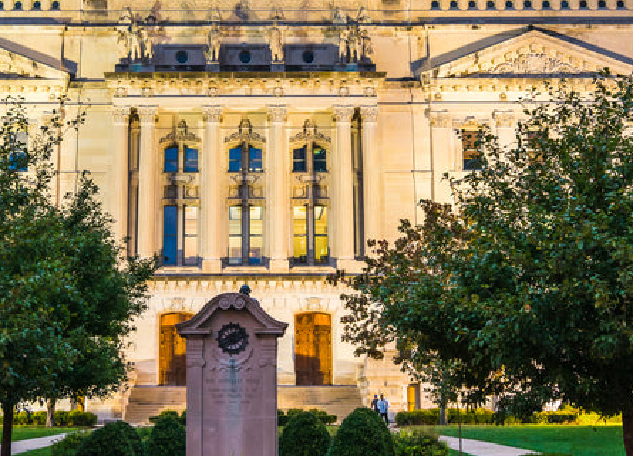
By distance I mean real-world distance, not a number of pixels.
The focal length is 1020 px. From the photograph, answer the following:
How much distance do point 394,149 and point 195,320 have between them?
53071 mm

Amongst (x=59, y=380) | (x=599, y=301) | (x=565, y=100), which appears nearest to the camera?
(x=599, y=301)

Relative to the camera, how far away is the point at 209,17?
67.7 meters

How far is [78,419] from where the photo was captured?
52639 millimetres

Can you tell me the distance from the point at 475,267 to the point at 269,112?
50.4m

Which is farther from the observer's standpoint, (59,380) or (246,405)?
(59,380)

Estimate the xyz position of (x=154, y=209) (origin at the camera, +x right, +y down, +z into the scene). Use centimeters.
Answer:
(-1017, -118, 6367)

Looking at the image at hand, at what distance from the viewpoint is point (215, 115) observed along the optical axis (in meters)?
64.5

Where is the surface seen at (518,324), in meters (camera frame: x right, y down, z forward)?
(2.82, 1.34, 14.76)

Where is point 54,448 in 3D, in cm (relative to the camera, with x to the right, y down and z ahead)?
(-665, 557, 2612)

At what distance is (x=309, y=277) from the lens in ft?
204

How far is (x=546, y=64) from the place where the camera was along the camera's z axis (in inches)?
2650

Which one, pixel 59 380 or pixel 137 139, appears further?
pixel 137 139

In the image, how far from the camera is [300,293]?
62.1 metres

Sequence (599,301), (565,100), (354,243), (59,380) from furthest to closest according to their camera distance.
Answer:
(354,243)
(59,380)
(565,100)
(599,301)

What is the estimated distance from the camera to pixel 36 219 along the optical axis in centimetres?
2049

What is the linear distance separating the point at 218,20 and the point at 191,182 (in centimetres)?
1105

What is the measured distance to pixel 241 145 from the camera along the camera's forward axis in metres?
66.8

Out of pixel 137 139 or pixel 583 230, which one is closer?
pixel 583 230

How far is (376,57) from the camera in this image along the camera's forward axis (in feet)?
228

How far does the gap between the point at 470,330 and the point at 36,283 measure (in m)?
6.40

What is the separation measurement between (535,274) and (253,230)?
51.9 metres

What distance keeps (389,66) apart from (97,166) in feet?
68.3
